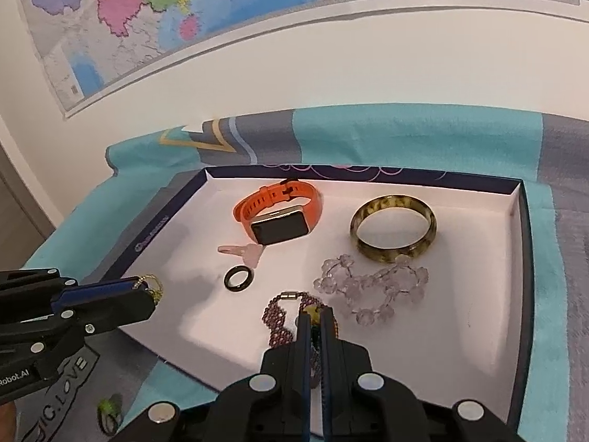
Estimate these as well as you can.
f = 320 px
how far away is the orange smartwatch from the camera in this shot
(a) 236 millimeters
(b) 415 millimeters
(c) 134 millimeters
a
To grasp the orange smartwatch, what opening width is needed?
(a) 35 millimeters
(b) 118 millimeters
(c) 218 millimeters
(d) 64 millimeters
d
